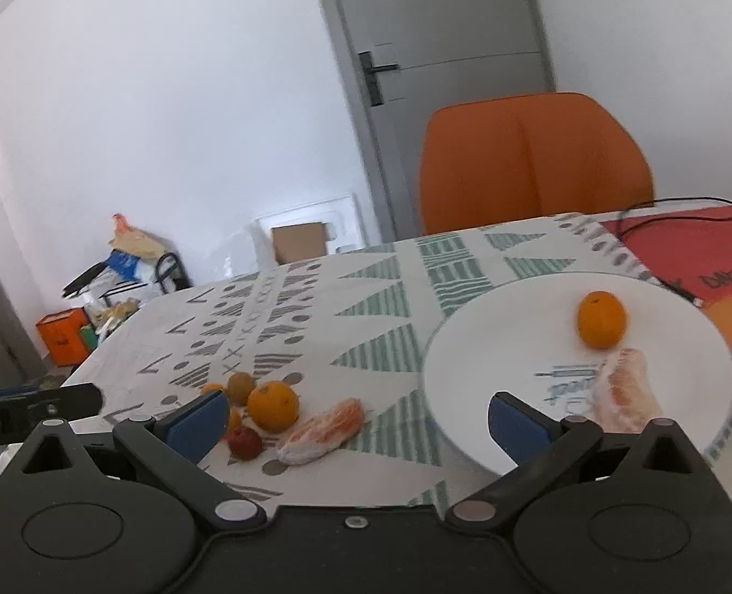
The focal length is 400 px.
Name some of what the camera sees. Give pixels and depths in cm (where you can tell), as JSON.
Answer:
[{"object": "red-orange mat", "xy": [726, 275]}, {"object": "white plate", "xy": [454, 367], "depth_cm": 25.8}, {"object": "peeled orange", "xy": [622, 394], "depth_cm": 19.9}]

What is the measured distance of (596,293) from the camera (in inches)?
10.37

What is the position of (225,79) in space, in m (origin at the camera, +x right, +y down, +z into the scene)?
(-0.605, -0.945, 1.506)

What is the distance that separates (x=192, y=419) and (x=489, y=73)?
1732 millimetres

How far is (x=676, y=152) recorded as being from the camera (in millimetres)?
781

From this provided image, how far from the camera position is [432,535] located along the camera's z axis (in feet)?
0.169

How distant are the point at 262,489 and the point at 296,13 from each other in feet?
5.684

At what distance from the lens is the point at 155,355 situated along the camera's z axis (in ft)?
1.411

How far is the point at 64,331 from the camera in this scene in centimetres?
198.3

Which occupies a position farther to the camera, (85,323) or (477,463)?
(85,323)

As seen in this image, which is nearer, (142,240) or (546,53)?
(546,53)

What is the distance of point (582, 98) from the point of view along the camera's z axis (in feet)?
2.216

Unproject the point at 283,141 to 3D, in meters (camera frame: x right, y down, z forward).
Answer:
(-0.354, -0.670, 1.630)

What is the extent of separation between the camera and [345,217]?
174.9 centimetres

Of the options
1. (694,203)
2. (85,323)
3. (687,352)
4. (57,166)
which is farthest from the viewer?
(85,323)

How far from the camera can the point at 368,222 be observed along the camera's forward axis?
5.835ft

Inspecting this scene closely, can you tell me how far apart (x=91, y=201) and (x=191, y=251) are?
0.677 m

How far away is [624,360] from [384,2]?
1651mm
